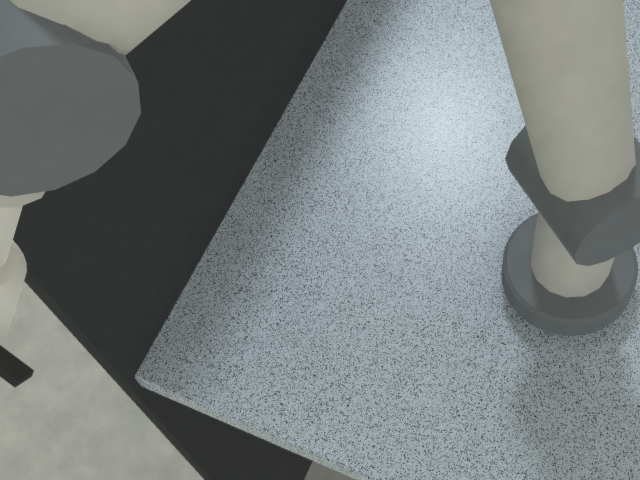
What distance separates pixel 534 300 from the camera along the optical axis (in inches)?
35.69

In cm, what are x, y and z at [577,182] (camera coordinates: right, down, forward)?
(19.3, -4.3, 71.0)

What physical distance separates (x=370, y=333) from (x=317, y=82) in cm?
32.5

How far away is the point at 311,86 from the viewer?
3.627 feet

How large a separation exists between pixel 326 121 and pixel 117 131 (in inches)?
24.80

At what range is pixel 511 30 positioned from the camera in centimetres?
54.8

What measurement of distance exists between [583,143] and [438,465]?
0.364 metres

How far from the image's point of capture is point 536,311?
903 millimetres

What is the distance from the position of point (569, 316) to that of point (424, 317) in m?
0.142

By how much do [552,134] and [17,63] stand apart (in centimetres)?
37.8

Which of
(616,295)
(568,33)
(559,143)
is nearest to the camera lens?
(568,33)

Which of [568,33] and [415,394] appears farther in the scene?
[415,394]

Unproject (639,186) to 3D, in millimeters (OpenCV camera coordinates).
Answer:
(245, -41, 725)

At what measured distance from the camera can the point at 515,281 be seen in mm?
918

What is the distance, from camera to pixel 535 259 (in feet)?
2.944

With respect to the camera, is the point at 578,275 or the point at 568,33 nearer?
the point at 568,33

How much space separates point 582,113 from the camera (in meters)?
0.614

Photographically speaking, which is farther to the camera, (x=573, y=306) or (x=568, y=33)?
(x=573, y=306)

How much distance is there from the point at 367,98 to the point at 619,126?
47.0cm

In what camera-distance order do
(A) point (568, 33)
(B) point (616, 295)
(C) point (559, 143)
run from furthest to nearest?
(B) point (616, 295)
(C) point (559, 143)
(A) point (568, 33)

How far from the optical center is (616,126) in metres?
0.648

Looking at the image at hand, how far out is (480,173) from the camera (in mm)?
1022

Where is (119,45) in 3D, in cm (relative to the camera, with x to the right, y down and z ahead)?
(-9.2, -8.9, 43.3)
